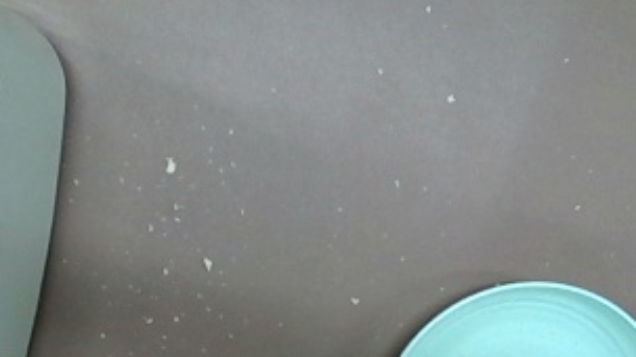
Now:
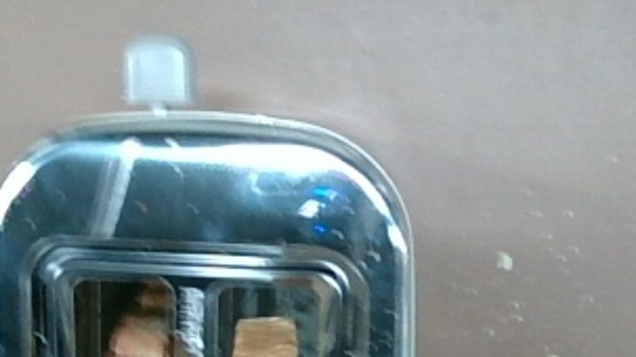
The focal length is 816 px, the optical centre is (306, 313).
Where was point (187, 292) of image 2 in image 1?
out of view
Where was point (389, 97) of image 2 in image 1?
[82, 1]
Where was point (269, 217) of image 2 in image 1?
out of view
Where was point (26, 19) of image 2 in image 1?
out of view
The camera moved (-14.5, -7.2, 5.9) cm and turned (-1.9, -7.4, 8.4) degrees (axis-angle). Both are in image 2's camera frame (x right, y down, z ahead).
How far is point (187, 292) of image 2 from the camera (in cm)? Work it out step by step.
In image 1: out of view, so can't triangulate
Estimated depth ~ 28.5 cm
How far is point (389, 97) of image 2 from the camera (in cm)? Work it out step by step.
In image 1: (82, 1)
Lens distortion: small
Corrected for the turn = (82, 1) rotated by (1.9, 7.4, -8.4) degrees = (146, 8)
Parallax in x = 146 - 389 = -243 px
Pixels from centre = 146 - 306 = -160 px
Depth = (focal length * move right - pixels from centre * move ahead) / parallax = (816 * (-14.5) - (-160) * 5.9) / (-243) = (-11832 - (-944)) / (-243) = -10888 / (-243) = 44.8 cm
